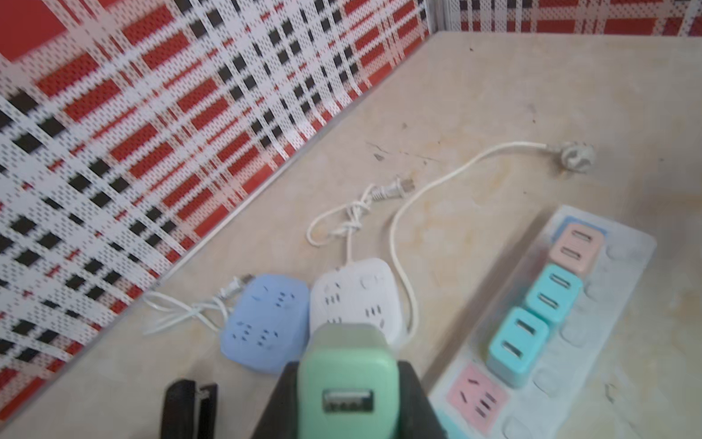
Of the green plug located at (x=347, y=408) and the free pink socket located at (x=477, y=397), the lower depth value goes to the green plug.
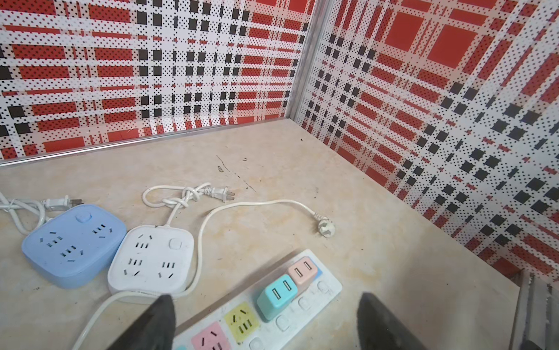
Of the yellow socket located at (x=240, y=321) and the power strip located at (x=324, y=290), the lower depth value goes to the yellow socket.
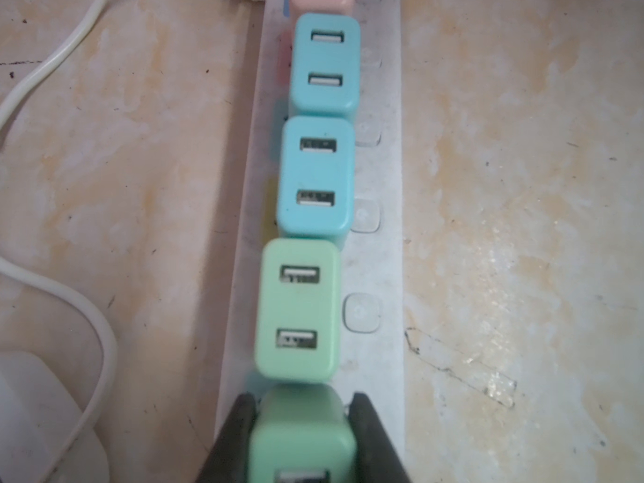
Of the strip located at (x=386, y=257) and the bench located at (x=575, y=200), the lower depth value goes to the strip.
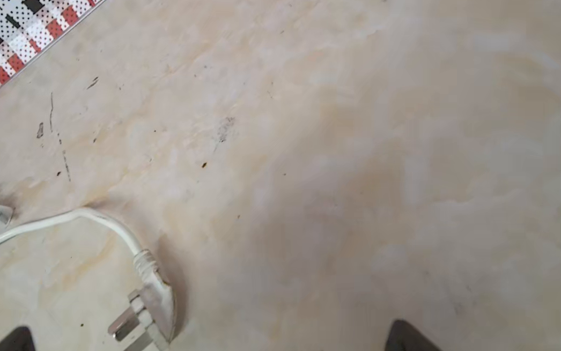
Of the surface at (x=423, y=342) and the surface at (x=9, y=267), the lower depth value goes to the surface at (x=423, y=342).
